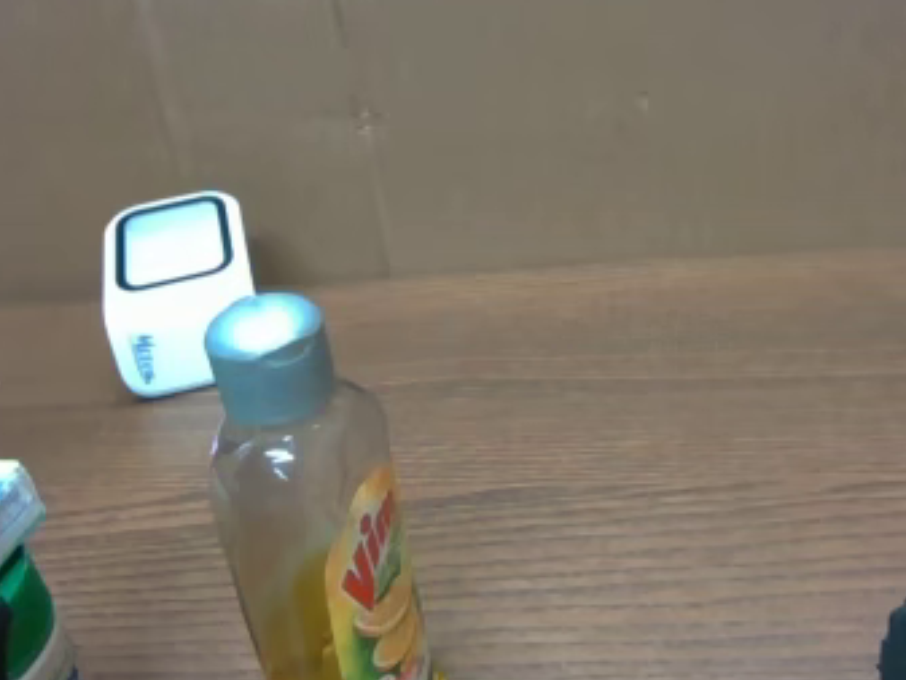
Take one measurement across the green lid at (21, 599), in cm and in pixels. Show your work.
Actual span ≈ 3.3 cm
Opposite edges: (11, 553), (34, 658)
Span in the image = √((34 - 11)² + (658 - 553)²) = 107 px
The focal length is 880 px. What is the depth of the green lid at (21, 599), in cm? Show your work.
Distance = focal length · actual span / span in the image = 880 · 3.3 / 107 = 27.1 cm
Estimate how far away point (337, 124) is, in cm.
61.3
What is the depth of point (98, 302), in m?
0.690
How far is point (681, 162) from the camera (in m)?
0.585
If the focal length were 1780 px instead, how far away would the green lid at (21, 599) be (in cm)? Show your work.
Distance = focal length · actual span / span in the image = 1780 · 3.3 / 107 = 54.9 cm
